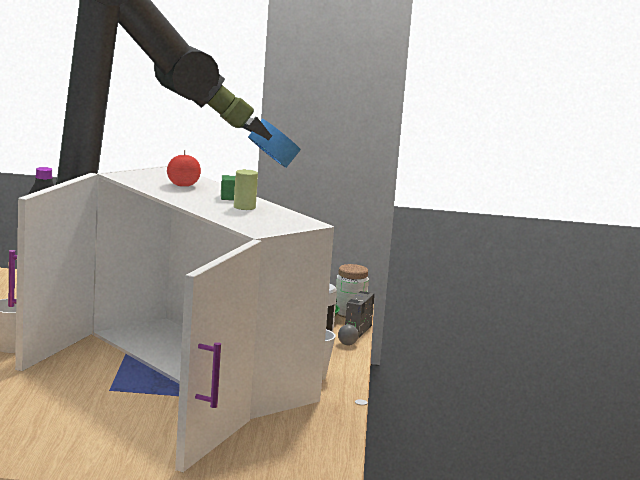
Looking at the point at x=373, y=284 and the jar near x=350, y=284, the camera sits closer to the jar near x=350, y=284.
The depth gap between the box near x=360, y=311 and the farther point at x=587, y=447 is 1.73 m.
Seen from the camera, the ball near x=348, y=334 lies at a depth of 2.75 m.
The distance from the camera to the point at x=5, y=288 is 2.95 m.
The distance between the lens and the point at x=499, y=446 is 4.48 m.
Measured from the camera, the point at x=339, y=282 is 2.91 m away.
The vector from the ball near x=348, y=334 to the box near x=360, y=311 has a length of 0.07 m.
